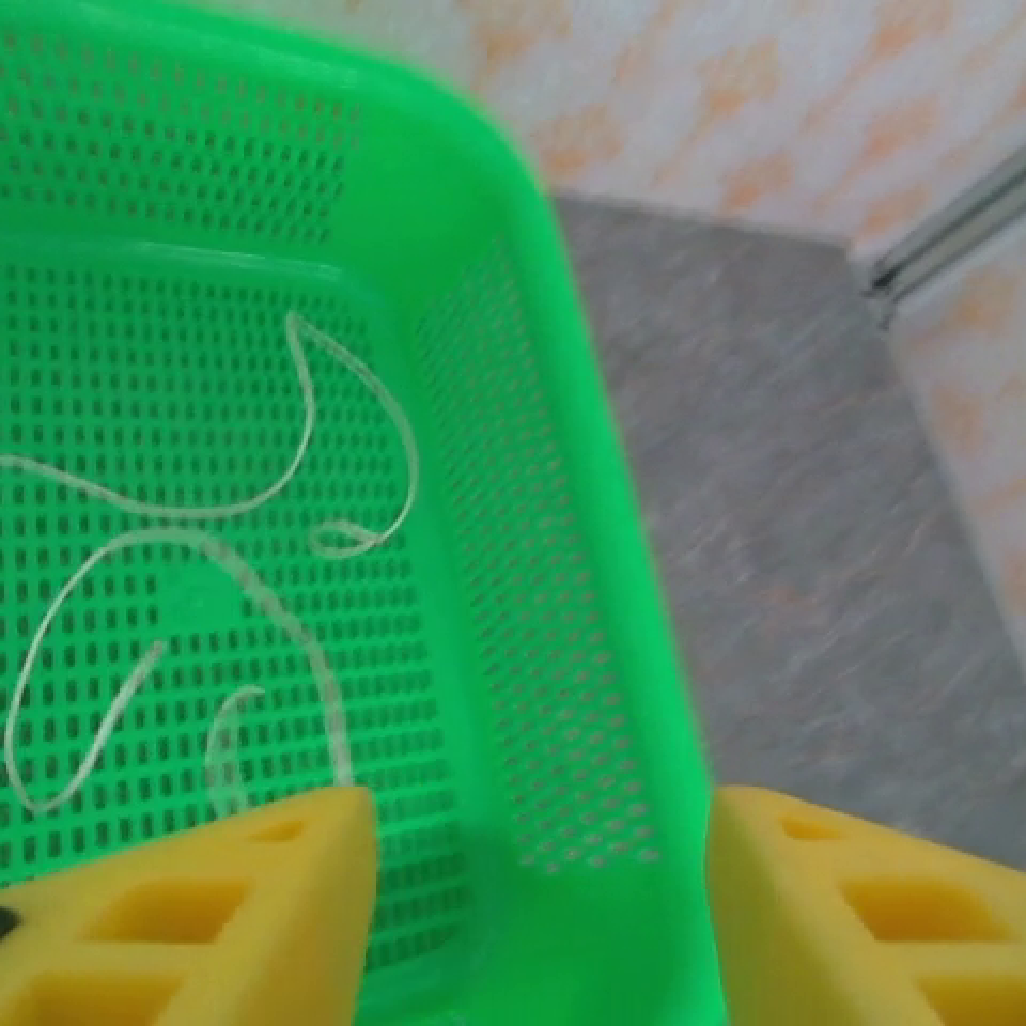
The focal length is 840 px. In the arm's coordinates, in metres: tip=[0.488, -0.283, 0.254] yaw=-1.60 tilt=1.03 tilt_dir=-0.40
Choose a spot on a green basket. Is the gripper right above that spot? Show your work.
Green basket: at (103, 191)
Spot straight below the gripper: (187, 903)
Offset right in the picture ≈ -0.080 m
Offset up in the picture ≈ 0.248 m
Picture right, in the arm's axes = (cos(yaw), sin(yaw)) = (cos(-1.60), sin(-1.60)) = (-0.029, -1.000)
Picture up, in the arm's axes = (-sin(yaw), cos(yaw)) = (1.000, -0.029)
Move = offset right * picture right + offset up * picture up = -0.080 * (-0.029, -1.000) + 0.248 * (1.000, -0.029) = (0.250, 0.073) m
New position = tip + move = (0.488, -0.283) + (0.250, 0.073) = (0.738, -0.210) m
Length of the move = sqrt(0.250^2 + 0.073^2) = 0.260 m
Lined up (within 0.02 m)? 0.260 >= 0.02, so no
